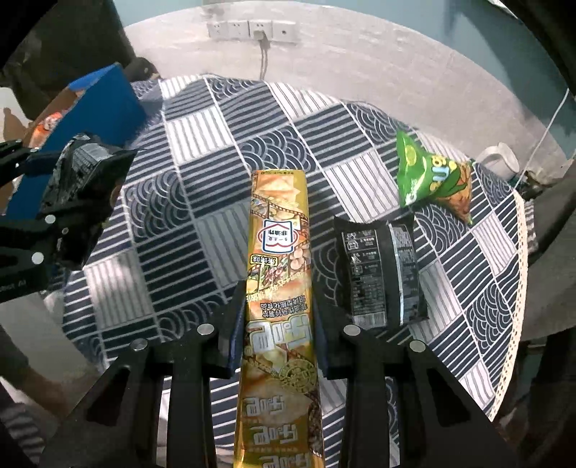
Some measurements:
What's the distance between the worktop at 202,230 and the long yellow cracker pack at 279,274? Give it in cm. Round it.

13 centimeters

Where along the depth axis is the long yellow cracker pack at 279,274, counting from the camera? Give it in cm. Round it.

11 centimeters

Work out how far the worktop at 202,230 is from the camera's viewpoint. Give it in cm. Round it.

21 centimeters

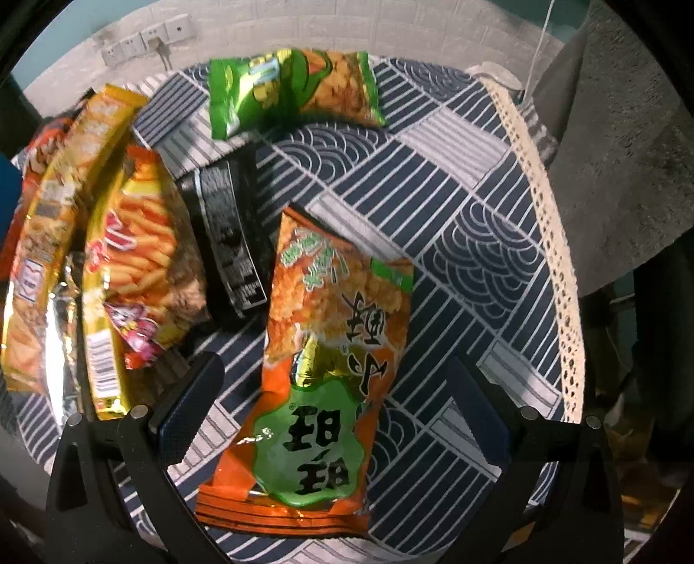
What's the distance between the black packet at 230,238 and the green bag at 295,86? Give it in cm. Round it.

11 centimeters

Where along the depth axis is the spot at pixel 373,83, counting from the camera? Give it in cm. Round it.

17 centimeters

Work out how far the spot at pixel 202,457 is from the camera's viewpoint. Give it in cm. Round it.

11 centimeters

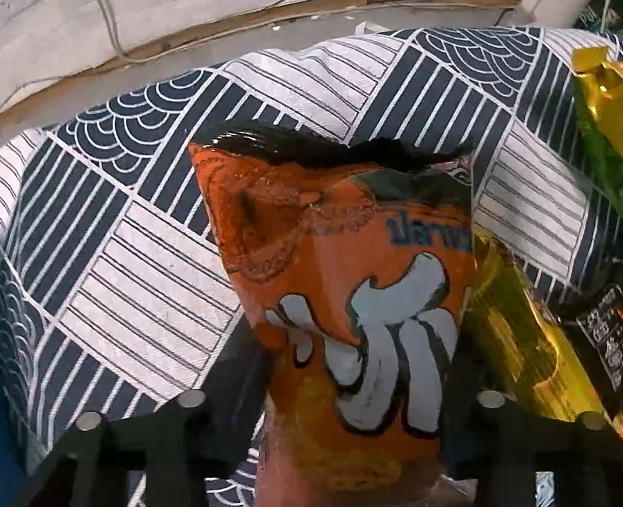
What's the distance between the orange snack bag at 341,282 and the spot at pixel 200,277? Give it in cm. Round it.

9 centimeters

Where along the depth axis is the orange snack bag at 341,282, counting from the camera? Give it in cm. Round it.

8 centimeters

Work out how far the spot at pixel 451,181 is from the camera's viewpoint. Give it in cm. Round it.

10 centimeters

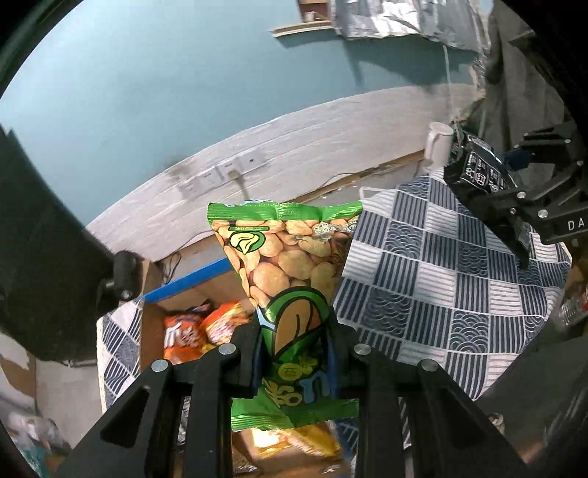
What's the distance between the spot at pixel 289,186 and the green foil bean-snack bag at 285,279? Give it in cm. Round it.

88 centimeters

Where along the depth axis is the orange packets at 197,329, counting from the camera? Give it in cm. Round it.

28 centimeters

Work out how far the green foil bean-snack bag at 285,279 is from the camera's viewpoint. Give it in cm. Round it.

9 centimeters

